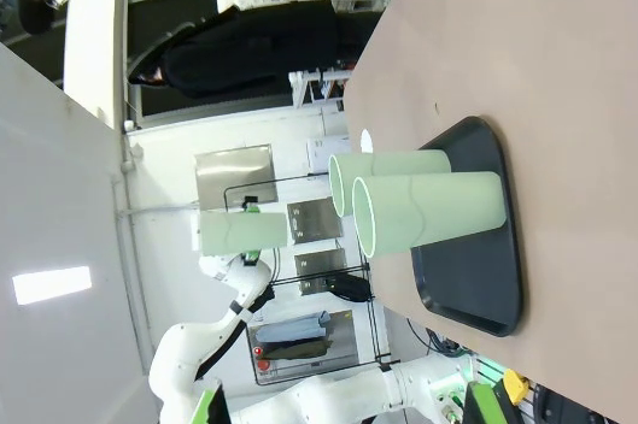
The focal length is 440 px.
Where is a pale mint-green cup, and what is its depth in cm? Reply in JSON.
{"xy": [403, 213], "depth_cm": 42.1}
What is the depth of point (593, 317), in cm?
34.2
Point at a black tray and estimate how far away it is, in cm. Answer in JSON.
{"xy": [468, 275], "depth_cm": 58.3}
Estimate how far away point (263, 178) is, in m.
4.26
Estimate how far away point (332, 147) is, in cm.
431.4
